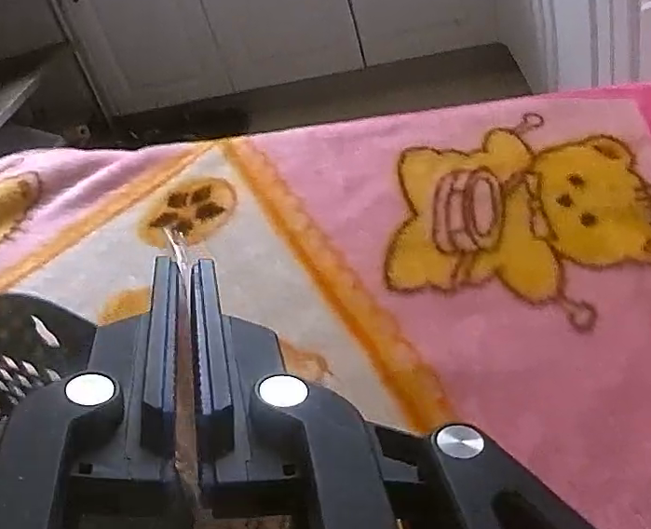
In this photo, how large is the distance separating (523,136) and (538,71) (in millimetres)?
861

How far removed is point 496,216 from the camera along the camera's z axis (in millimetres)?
404

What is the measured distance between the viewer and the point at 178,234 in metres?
0.466

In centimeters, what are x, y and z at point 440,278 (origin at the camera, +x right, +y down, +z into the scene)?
(7.6, 1.1, 37.7)

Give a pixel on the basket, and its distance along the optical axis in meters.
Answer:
[2,363], 0.243 meters

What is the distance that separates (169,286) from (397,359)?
0.807 feet

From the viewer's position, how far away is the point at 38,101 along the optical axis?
5.050ft

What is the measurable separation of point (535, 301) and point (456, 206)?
106mm

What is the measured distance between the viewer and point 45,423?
0.232 feet

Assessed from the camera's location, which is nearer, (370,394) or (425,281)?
(370,394)

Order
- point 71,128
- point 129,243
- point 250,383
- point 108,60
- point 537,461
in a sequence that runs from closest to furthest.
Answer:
point 250,383 → point 537,461 → point 129,243 → point 71,128 → point 108,60

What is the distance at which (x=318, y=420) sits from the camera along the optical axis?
0.080 m

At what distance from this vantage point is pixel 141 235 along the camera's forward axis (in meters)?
0.478

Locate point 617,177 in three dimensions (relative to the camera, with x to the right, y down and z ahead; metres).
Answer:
(0.228, -0.052, 0.396)

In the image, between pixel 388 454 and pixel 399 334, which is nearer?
pixel 388 454

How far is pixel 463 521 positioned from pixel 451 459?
1.1cm

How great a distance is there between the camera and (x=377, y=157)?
48.5 cm

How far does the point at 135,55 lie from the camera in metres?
1.578
